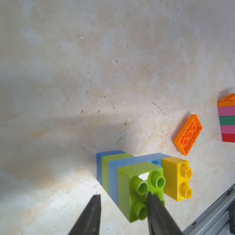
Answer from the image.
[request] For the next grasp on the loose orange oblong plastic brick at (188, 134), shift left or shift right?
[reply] Right
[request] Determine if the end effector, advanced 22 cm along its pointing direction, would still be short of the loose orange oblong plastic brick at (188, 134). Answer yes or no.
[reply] No
